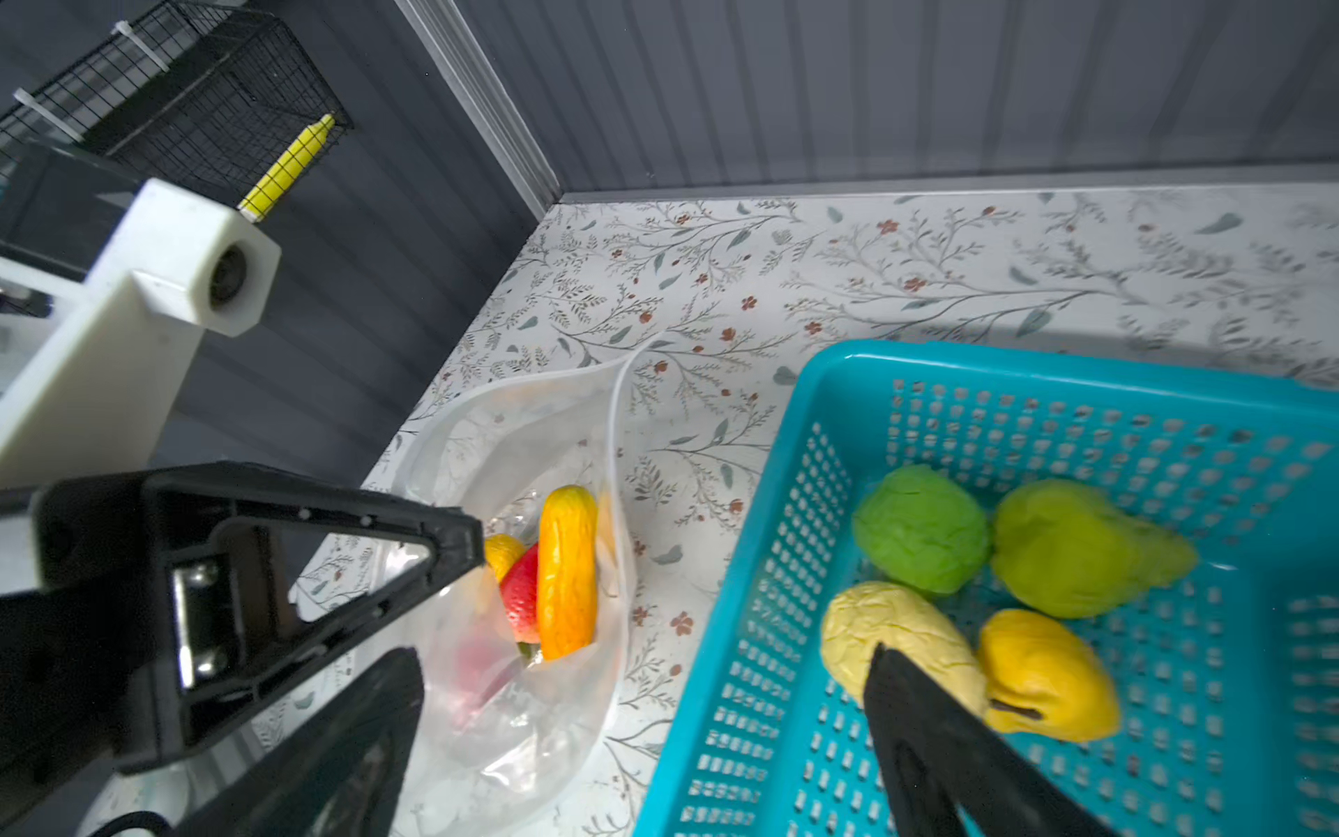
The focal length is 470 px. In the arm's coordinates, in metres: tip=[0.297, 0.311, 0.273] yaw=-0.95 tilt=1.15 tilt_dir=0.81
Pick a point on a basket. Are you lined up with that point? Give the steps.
Basket: at (1015, 367)
Going straight down, the gripper lands at: (805, 745)
Offset right in the picture: about 0.151 m
Offset up in the picture: about 0.145 m
Picture right, in the arm's axes = (cos(yaw), sin(yaw)) = (cos(-0.95), sin(-0.95)) = (0.582, -0.813)
Picture up, in the arm's axes = (-sin(yaw), cos(yaw)) = (0.813, 0.582)
Move = offset right * picture right + offset up * picture up = 0.151 * (0.582, -0.813) + 0.145 * (0.813, 0.582) = (0.206, -0.038) m
Goal = tip + move = (0.297, 0.311) + (0.206, -0.038) = (0.503, 0.273) m
Distance to move = sqrt(0.206^2 + (-0.038)^2) = 0.209 m
Lined up (within 0.02 m)? 0.209 >= 0.02, so no
